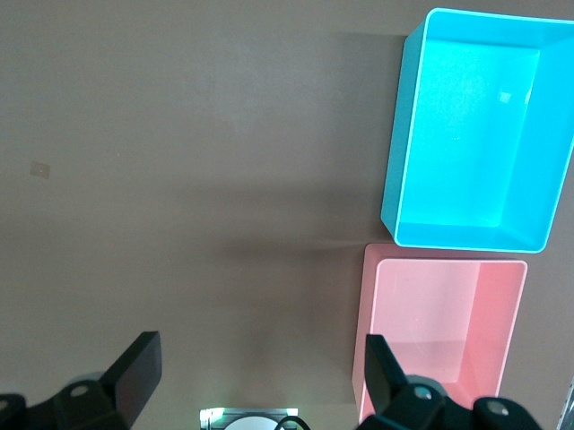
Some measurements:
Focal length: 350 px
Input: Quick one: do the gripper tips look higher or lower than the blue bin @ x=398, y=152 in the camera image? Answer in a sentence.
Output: The gripper tips are lower in the camera image.
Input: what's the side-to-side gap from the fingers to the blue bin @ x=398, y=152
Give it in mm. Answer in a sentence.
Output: My estimate is 180 mm to the right.
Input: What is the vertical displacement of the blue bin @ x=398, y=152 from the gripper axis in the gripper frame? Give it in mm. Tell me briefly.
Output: Target offset 114 mm up.
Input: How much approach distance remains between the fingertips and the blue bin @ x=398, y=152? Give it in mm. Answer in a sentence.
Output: That'd be 374 mm.
